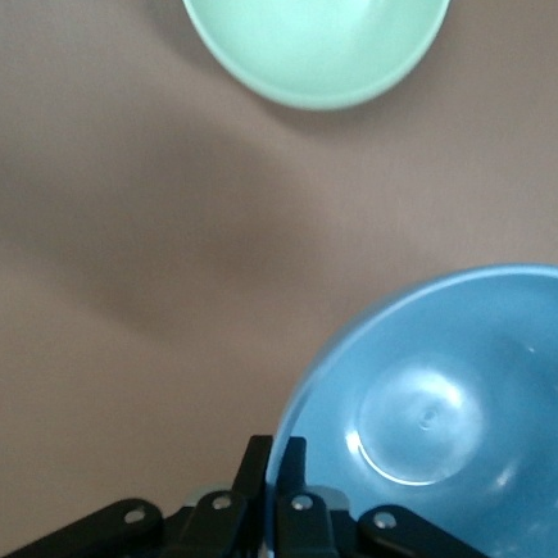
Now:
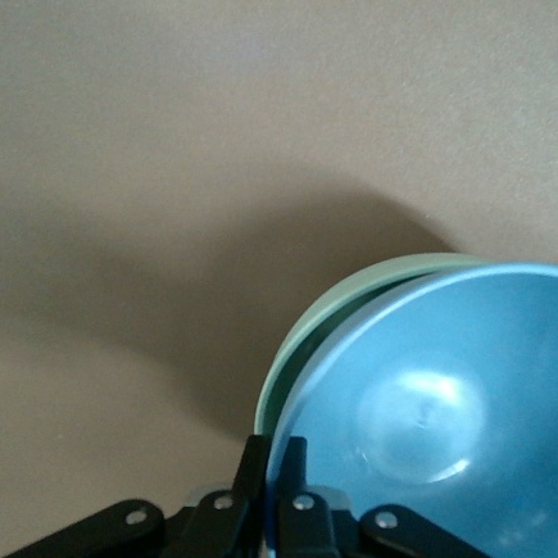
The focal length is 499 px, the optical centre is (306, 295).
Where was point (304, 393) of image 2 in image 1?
moved
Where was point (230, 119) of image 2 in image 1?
hidden
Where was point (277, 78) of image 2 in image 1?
hidden
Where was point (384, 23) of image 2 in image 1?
hidden
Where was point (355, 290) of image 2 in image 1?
hidden
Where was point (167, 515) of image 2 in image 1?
on the gripper
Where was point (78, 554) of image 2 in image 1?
on the gripper
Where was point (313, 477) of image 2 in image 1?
moved
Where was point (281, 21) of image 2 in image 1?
hidden
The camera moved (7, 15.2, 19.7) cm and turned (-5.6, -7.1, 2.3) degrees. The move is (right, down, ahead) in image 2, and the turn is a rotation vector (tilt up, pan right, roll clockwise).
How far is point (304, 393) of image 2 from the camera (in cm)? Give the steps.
Match in image 1: it moved, so can't triangulate
Depth by eye ~ 13.0 cm
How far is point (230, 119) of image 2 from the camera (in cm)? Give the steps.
Match in image 1: hidden, so can't triangulate
Depth by eye ~ 18.5 cm
